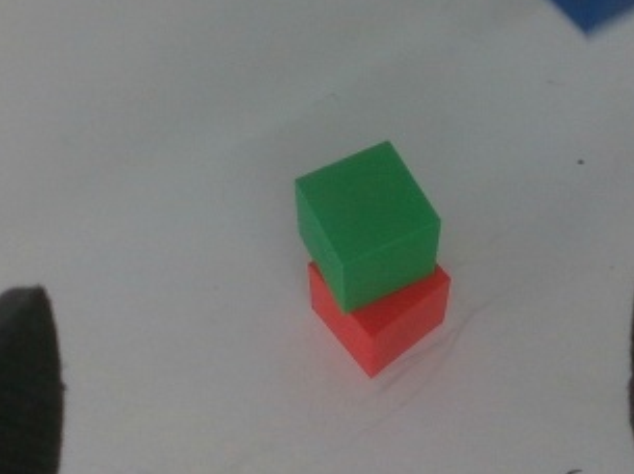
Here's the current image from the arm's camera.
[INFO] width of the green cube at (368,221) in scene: 6.0 cm
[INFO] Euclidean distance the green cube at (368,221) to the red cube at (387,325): 6.3 cm
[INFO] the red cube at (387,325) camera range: 44.4 cm
